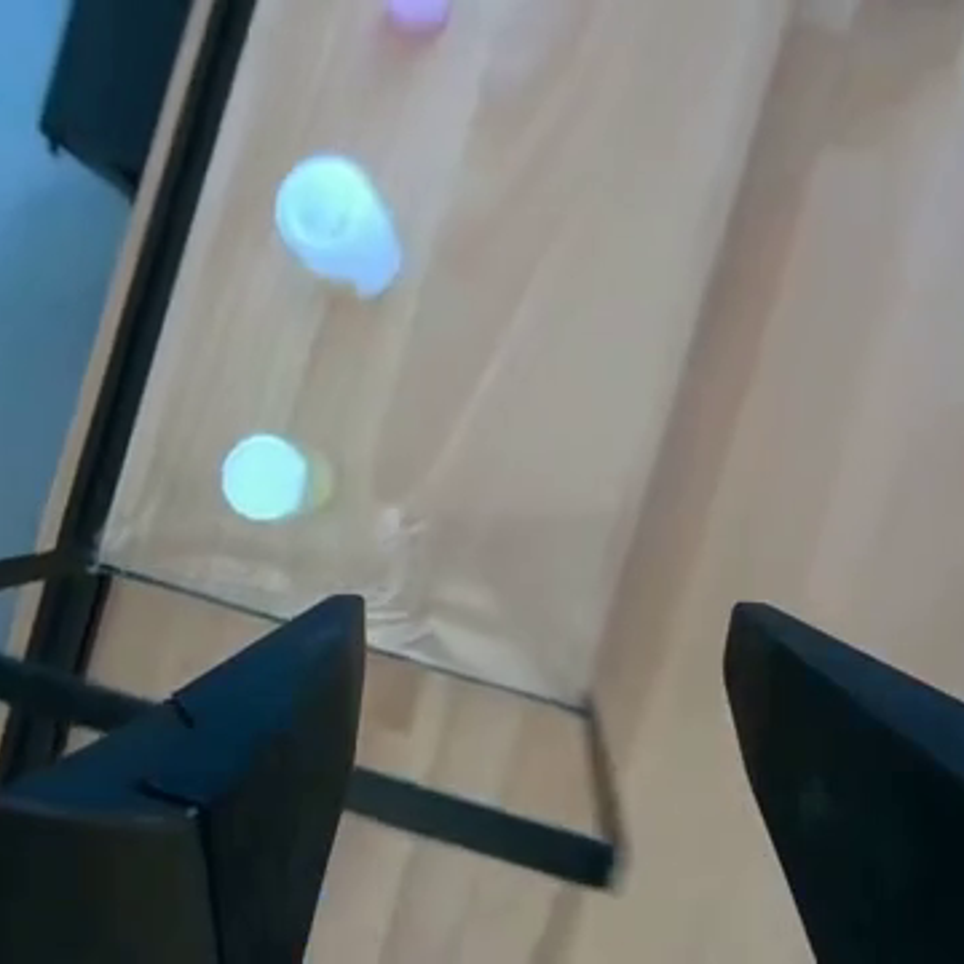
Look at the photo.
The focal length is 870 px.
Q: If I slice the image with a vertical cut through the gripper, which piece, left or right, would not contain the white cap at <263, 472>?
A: Right
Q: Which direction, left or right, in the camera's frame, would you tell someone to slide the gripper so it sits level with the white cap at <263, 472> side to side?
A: Left
